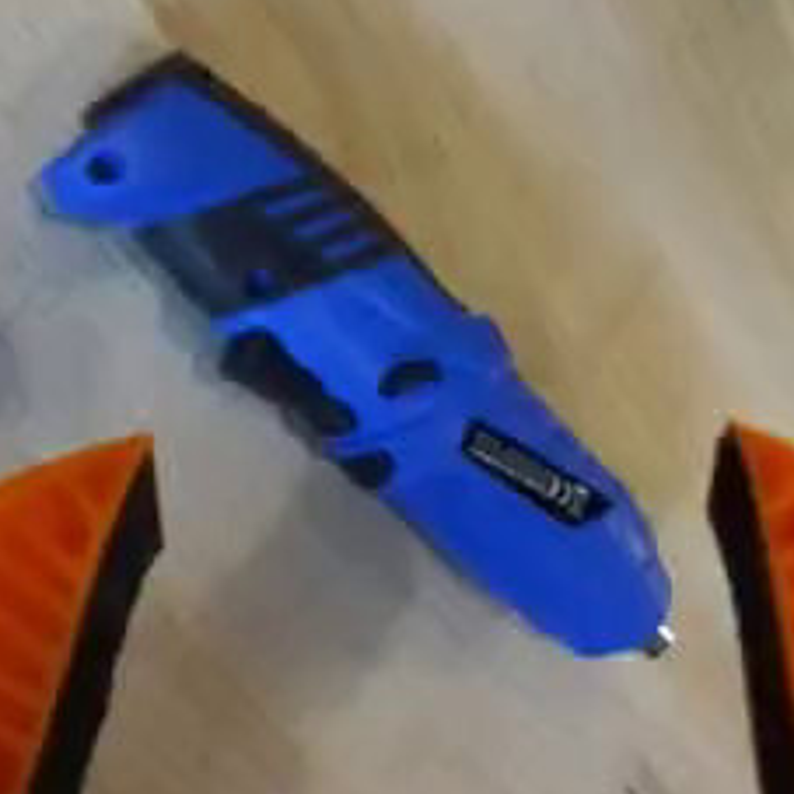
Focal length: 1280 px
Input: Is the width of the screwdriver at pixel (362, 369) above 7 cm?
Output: No
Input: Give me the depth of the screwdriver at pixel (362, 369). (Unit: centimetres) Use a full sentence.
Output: The screwdriver at pixel (362, 369) sits 28.5 cm from the camera.
